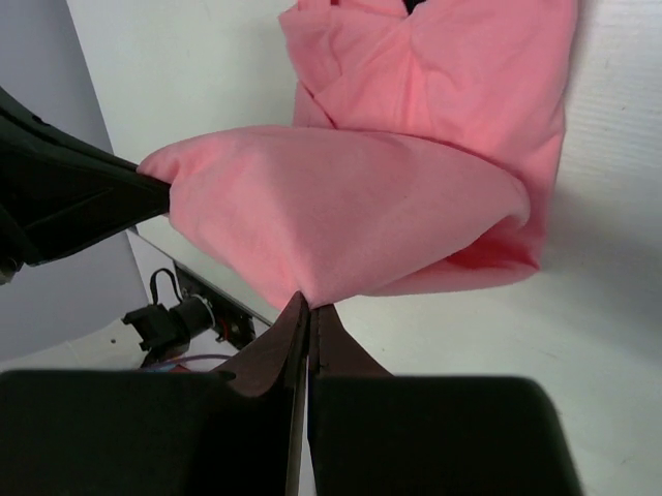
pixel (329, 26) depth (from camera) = 11.7 inches
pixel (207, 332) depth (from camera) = 30.2 inches
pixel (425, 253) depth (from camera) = 7.0 inches
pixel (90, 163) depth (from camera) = 8.5 inches
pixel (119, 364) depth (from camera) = 21.3 inches
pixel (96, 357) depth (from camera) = 20.5 inches
